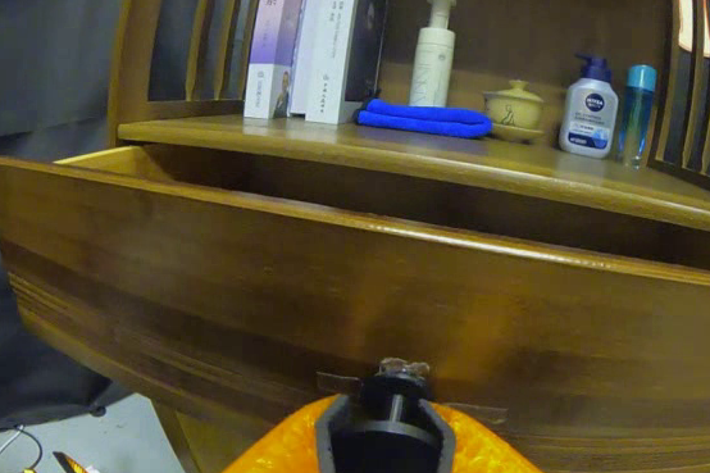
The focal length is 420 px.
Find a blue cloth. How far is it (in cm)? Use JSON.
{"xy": [451, 122], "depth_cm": 40.2}
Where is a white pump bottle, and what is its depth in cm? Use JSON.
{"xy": [433, 51], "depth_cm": 42.5}
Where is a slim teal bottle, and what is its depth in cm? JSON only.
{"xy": [638, 80], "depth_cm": 39.8}
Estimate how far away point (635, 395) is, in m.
0.128
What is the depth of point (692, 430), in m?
0.128
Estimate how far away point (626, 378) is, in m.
0.126
